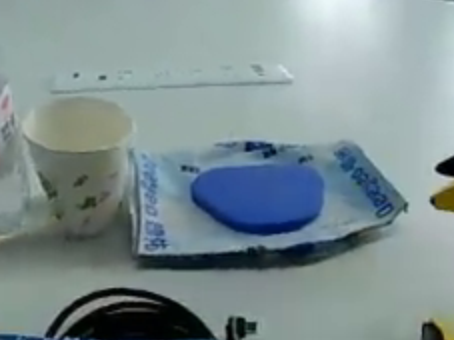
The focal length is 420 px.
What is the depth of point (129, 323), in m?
0.229
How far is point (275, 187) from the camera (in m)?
0.334
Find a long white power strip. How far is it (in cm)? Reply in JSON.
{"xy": [233, 75], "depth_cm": 52.3}
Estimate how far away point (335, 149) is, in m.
0.379
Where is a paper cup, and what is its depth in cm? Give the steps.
Position in the image: (77, 135)
Opposite edges: (65, 98), (113, 219)
Size in pixels = √((113 − 65)² + (219 − 98)²) = 130 px
Actual size ≈ 9.1 cm
Distance from the camera = focal length × actual size ÷ size in pixels = 420 × 9.1 ÷ 130 = 29.4 cm
